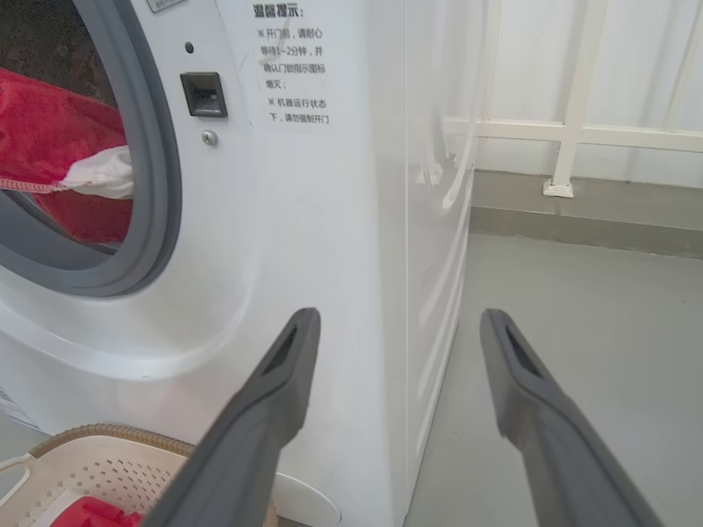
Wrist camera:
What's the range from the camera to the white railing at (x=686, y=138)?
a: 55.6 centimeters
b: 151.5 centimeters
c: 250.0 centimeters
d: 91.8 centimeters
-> d: 91.8 centimeters
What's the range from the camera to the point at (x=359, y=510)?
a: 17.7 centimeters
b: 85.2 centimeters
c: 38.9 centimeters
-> c: 38.9 centimeters
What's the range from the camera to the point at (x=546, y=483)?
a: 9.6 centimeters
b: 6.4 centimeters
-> b: 6.4 centimeters
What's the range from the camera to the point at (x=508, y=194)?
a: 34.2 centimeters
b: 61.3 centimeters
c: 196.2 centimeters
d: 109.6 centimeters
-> d: 109.6 centimeters
